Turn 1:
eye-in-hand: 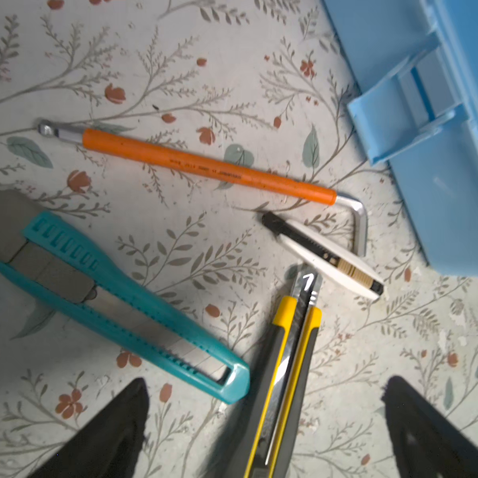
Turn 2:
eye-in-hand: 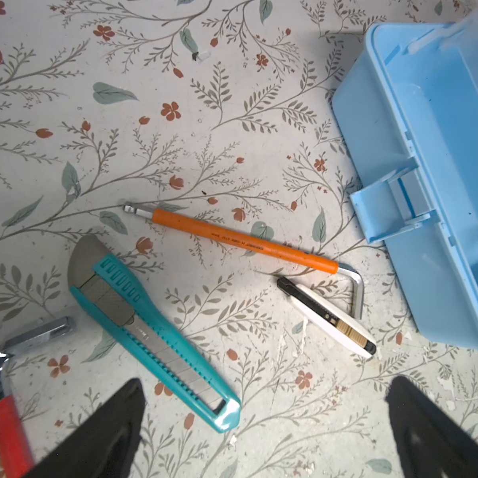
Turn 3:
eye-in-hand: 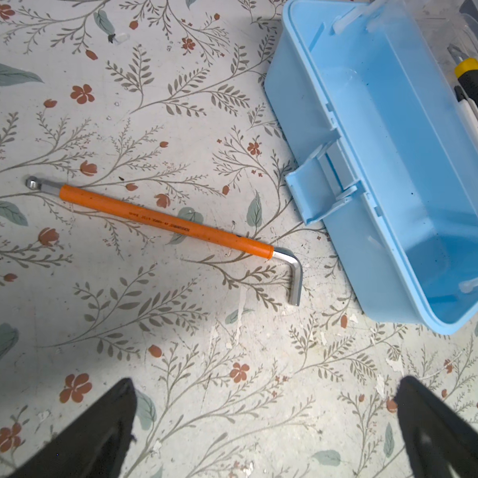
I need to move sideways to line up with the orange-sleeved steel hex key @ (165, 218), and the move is 7 centimetres left.
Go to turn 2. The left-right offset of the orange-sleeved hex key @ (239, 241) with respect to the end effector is 2 centimetres left.
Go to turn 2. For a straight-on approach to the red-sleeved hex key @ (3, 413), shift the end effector 15 centimetres left and 7 centimetres down.
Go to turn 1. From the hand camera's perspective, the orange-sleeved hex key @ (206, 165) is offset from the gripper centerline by 5 centimetres up.
